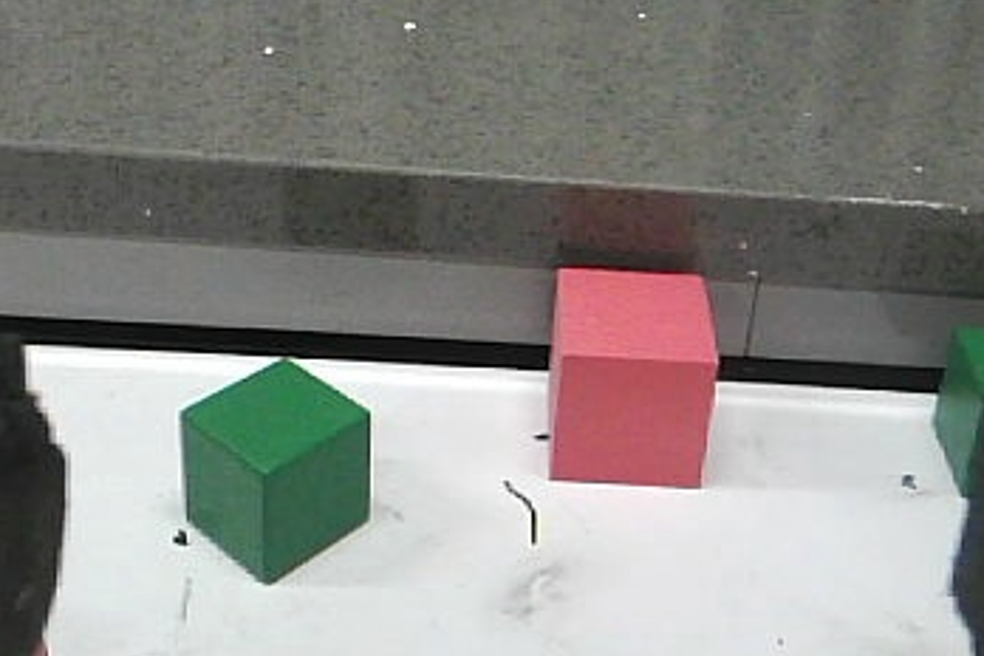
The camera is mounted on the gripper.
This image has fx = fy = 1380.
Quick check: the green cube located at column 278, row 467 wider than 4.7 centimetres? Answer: Yep
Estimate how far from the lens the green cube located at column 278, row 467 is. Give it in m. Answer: 0.462 metres
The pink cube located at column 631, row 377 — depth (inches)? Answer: 20.2 inches
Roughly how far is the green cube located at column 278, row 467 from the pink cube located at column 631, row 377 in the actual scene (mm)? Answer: 133 millimetres
